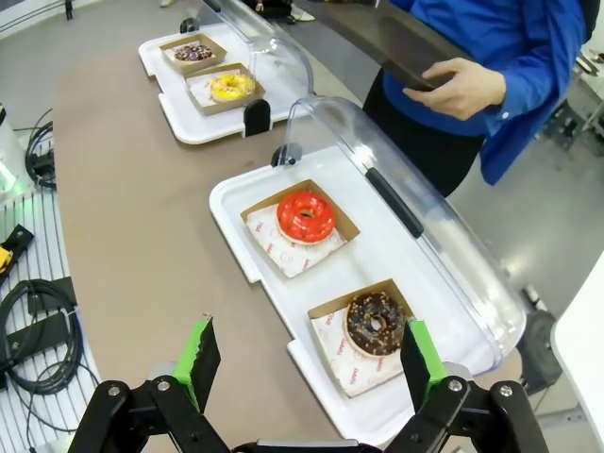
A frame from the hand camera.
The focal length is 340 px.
Input: What's the range from the camera to the spot at column 312, row 131? Report lengths in m. No need to be exact.
Output: approx. 0.53 metres
Input: distance from the spot at column 202, row 312 to the spot at column 213, row 206? Report lengths in m. No need to be exact.
Output: approx. 0.16 metres
Input: The spot at column 453, row 263 or the spot at column 295, row 385: which one is nearer the camera?
Output: the spot at column 453, row 263
